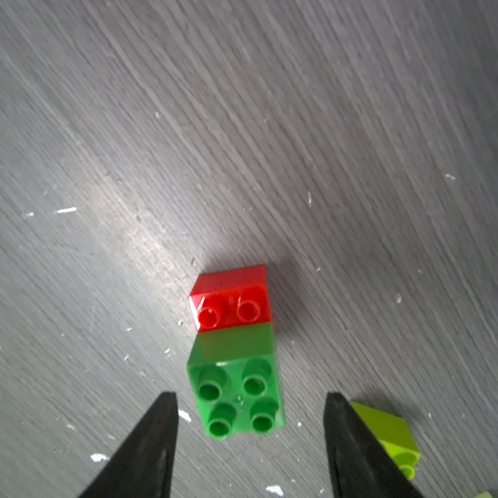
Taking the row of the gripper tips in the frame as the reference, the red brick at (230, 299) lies above it.
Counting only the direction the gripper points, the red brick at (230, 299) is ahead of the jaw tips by 3.1 centimeters.
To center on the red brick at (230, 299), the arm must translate left.
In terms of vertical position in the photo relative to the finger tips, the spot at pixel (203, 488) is further down.
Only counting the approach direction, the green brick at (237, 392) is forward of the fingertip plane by 0.9 centimeters.
